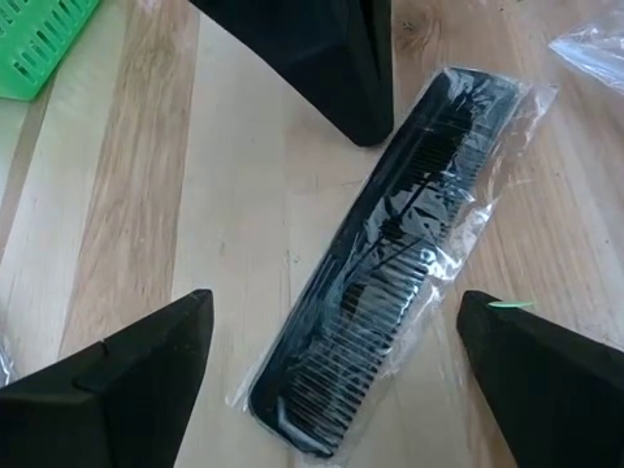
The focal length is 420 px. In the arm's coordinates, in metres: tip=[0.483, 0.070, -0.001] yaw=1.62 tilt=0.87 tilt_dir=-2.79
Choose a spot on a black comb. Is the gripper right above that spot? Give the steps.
Black comb: pixel (395, 260)
Spot straight below the gripper: (352, 321)
Error right in the picture ≈ 0.014 m
Error up in the picture ≈ 0.016 m
Picture right, in the arm's axes = (cos(yaw), sin(yaw)) = (cos(1.62), sin(1.62)) = (-0.049, 0.999)
Picture up, in the arm's axes = (-sin(yaw), cos(yaw)) = (-0.999, -0.049)
Move = error right × picture right + error up × picture up = 0.014 × (-0.049, 0.999) + 0.016 × (-0.999, -0.049) = (-0.017, 0.013) m
Target = tip + move = (0.483, 0.070) + (-0.017, 0.013) = (0.466, 0.083) m
Length of the move = √((-0.017)² + 0.013²) = 0.021 m
Lined up (within 0.02 m)? 0.021 ≥ 0.02, so no
